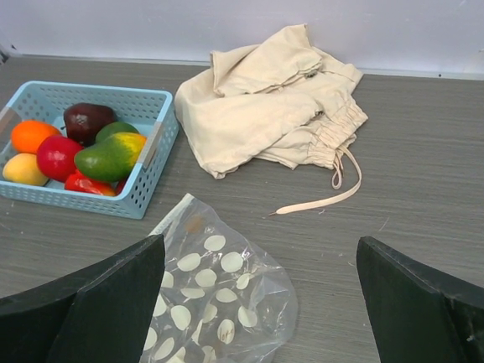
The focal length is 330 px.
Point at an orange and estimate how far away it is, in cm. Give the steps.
Location: (28, 132)
Edge pixels: (15, 148), (45, 123)
Size in the image = sqrt((45 - 15)^2 + (148 - 123)^2) = 39 px
Real size ≈ 6.5 cm
Distance from the camera = focal length * real size / size in the image = 330 * 6.5 / 39 = 55.0 cm
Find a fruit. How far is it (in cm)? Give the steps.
Location: (56, 152)
Edge pixels: (50, 178), (64, 137)
Size in the image = sqrt((64 - 50)^2 + (178 - 137)^2) = 43 px
Real size ≈ 7.0 cm
Distance from the camera = focal length * real size / size in the image = 330 * 7.0 / 43 = 53.7 cm
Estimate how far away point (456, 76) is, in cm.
61.4
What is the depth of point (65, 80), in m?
0.71
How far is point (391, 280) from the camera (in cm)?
10.9
